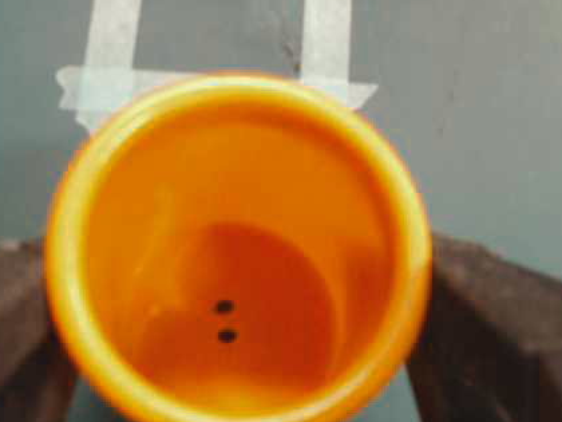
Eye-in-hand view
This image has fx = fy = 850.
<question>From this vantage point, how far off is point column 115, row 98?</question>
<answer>19.9 cm</answer>
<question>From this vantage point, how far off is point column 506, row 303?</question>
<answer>10.1 cm</answer>
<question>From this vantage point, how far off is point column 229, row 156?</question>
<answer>14.7 cm</answer>
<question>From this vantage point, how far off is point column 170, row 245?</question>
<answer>15.8 cm</answer>
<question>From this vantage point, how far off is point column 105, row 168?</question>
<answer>12.6 cm</answer>
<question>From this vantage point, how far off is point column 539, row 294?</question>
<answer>10.4 cm</answer>
